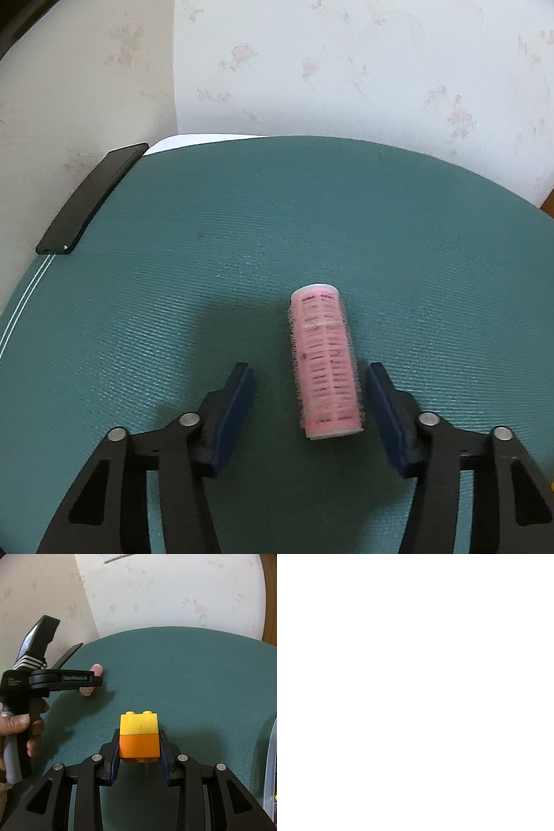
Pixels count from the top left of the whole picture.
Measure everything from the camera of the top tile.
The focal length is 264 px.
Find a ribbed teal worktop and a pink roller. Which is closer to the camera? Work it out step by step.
Ribbed teal worktop: pixel (395, 239), depth: about 17.2 cm
Pink roller: pixel (325, 362), depth: about 11.0 cm
Compare the depths: 11.0 < 17.2
Answer: pink roller
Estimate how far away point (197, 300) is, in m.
0.141
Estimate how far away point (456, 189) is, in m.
0.197
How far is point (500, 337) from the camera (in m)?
0.146
